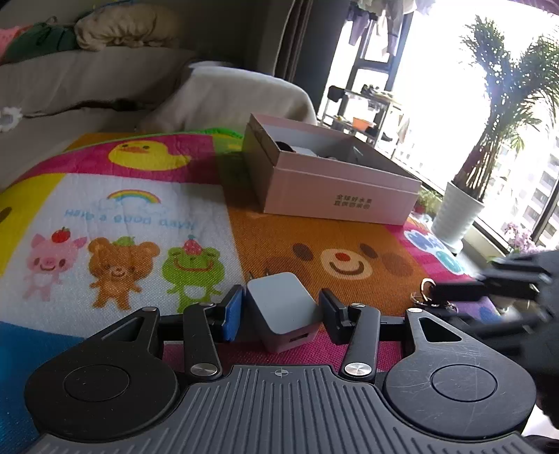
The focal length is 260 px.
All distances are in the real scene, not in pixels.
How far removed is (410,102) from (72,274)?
2.783 m

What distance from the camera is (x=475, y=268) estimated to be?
4.584 ft

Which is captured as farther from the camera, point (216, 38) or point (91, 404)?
point (216, 38)

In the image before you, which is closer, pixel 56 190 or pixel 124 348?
pixel 124 348

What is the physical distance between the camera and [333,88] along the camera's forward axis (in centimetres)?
256.6

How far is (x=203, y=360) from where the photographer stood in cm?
6.4

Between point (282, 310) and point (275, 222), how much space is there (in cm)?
13.6

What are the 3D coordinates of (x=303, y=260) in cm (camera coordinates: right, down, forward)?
(2.0, 2.5, 21.8)

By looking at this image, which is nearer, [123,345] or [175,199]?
[123,345]

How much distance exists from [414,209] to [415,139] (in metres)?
0.792

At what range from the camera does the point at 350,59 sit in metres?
2.813

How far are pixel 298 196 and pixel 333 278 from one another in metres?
0.093

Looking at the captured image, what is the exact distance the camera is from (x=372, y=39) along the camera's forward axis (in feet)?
7.854

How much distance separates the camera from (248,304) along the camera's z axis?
5.60 inches

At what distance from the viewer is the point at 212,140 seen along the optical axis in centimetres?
42.9

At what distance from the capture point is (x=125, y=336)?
0.072m

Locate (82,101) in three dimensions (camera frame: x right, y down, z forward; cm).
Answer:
(-76.9, -50.5, 70.6)

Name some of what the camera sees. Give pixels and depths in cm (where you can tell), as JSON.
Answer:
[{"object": "grey sofa", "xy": [70, 77]}, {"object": "grey-white USB charger", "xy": [280, 296], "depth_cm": 13.8}, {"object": "beige covered seat", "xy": [238, 94], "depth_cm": 44.5}, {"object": "tall plant", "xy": [478, 160], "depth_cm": 125.1}, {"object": "open pink box", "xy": [335, 195], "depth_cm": 27.1}, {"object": "metal rack", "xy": [363, 105], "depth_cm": 254.2}]
